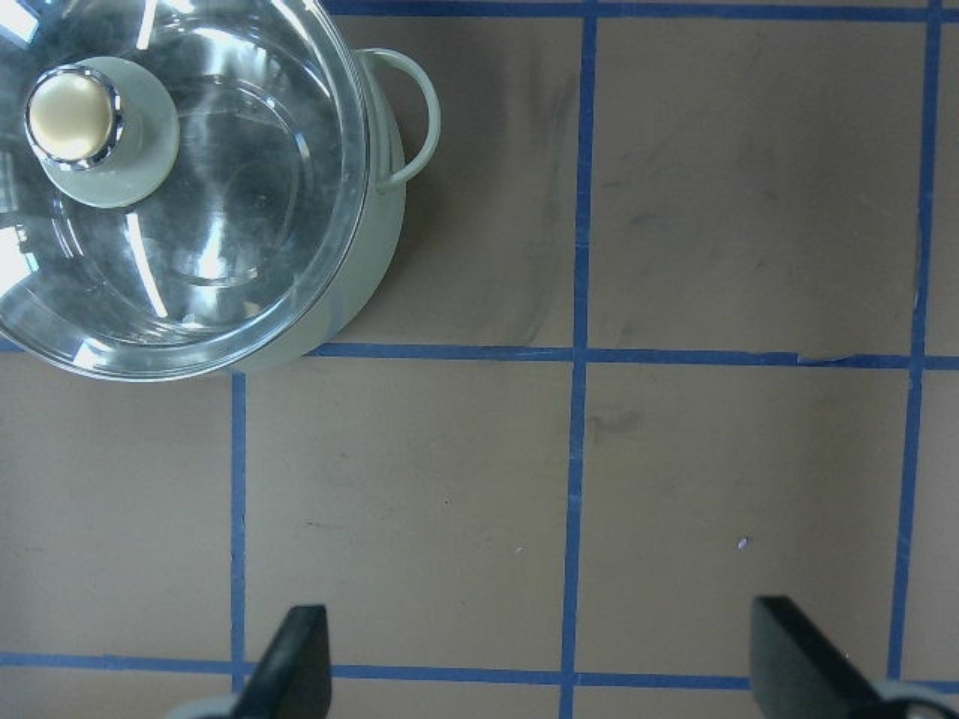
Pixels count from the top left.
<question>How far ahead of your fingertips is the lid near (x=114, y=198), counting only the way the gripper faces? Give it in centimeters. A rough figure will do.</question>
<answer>19</answer>
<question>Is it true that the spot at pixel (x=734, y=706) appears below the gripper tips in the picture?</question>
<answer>yes</answer>
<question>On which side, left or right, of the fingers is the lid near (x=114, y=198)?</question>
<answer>left</answer>
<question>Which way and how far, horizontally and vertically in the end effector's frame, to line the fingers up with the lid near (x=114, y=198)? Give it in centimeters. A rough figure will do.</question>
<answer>19 left, 12 up</answer>
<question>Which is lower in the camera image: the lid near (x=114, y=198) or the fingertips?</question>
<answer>the fingertips</answer>
